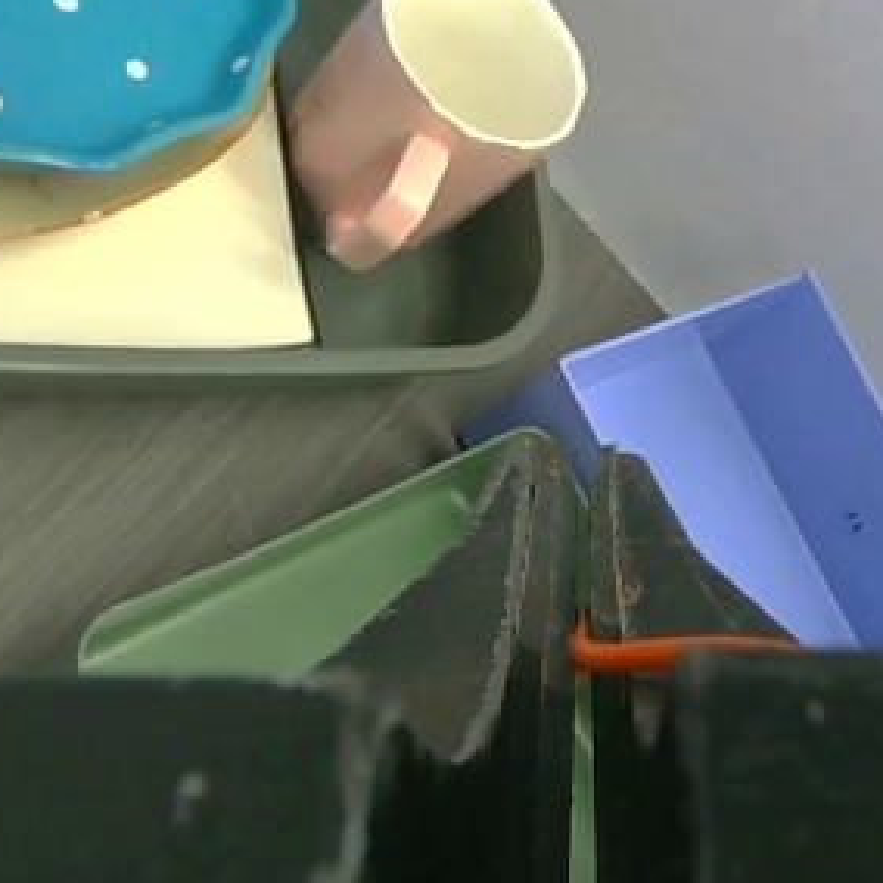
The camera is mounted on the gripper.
What's the actual width across the pink mug seen at (424, 122)? 0.076 meters
Looking at this photo, what's the depth of the pink mug seen at (424, 122)? 0.393 meters
What would the pink mug seen at (424, 122) measure tip to tip? 0.111 meters
Depth reading at the dark tray seen at (458, 303)? 0.491 meters
